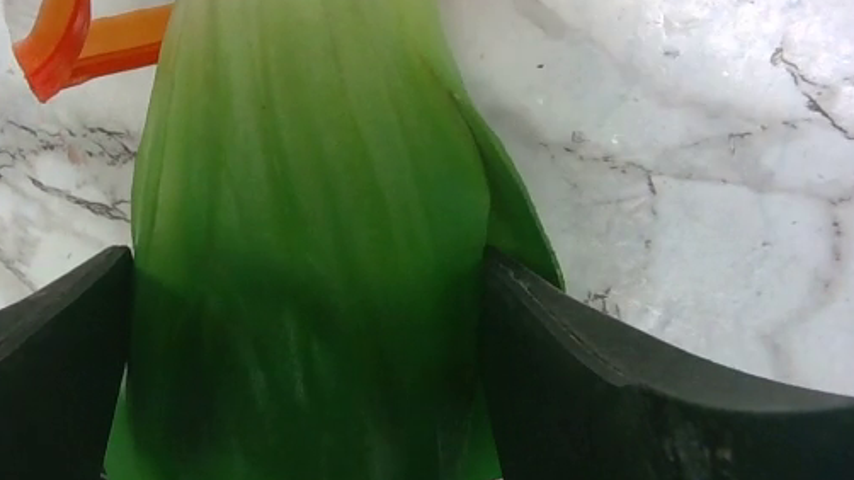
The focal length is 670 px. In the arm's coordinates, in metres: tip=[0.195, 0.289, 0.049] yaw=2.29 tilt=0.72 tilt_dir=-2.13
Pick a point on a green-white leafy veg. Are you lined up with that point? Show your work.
Green-white leafy veg: at (291, 19)
Spot straight below the gripper: (302, 263)
Gap right in the image ≈ 0.006 m
Gap up in the image ≈ 0.052 m
Image right, in the arm's axes = (cos(yaw), sin(yaw)) = (cos(2.29), sin(2.29)) = (-0.659, 0.752)
Image up, in the arm's axes = (-sin(yaw), cos(yaw)) = (-0.752, -0.659)
Move = gap right · image right + gap up · image up = 0.006 · (-0.659, 0.752) + 0.052 · (-0.752, -0.659) = (-0.043, -0.030) m
Target = tip + move = (0.195, 0.289) + (-0.043, -0.030) = (0.152, 0.259) m
Length of the move = √((-0.043)² + (-0.030)²) = 0.052 m
Lined up (within 0.02 m)? 0.052 ≥ 0.02, so no
